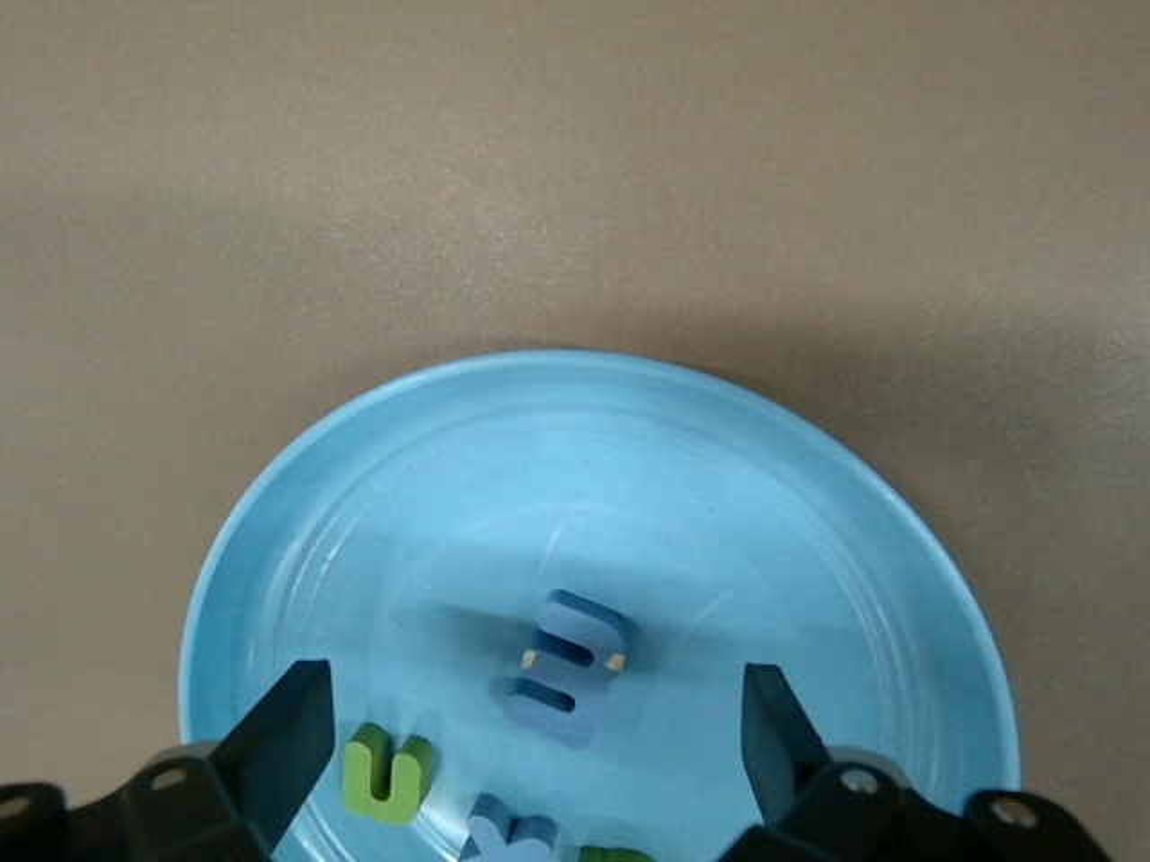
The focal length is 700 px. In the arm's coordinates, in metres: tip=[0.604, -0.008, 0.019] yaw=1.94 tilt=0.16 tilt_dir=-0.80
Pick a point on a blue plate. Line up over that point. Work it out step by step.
Blue plate: pixel (398, 548)
Going straight down, the gripper lands at: (547, 676)
Error right in the picture ≈ -0.041 m
Error up in the picture ≈ 0.031 m
Picture right, in the arm's axes = (cos(yaw), sin(yaw)) = (cos(1.94), sin(1.94)) = (-0.361, 0.933)
Picture up, in the arm's axes = (-sin(yaw), cos(yaw)) = (-0.933, -0.361)
Move = error right × picture right + error up × picture up = -0.041 × (-0.361, 0.933) + 0.031 × (-0.933, -0.361) = (-0.014, -0.049) m
New position = tip + move = (0.604, -0.008) + (-0.014, -0.049) = (0.590, -0.057) m
Length of the move = √((-0.014)² + (-0.049)²) = 0.051 m
Lined up before moving (within 0.02 m)? 0.051 ≥ 0.02, so no
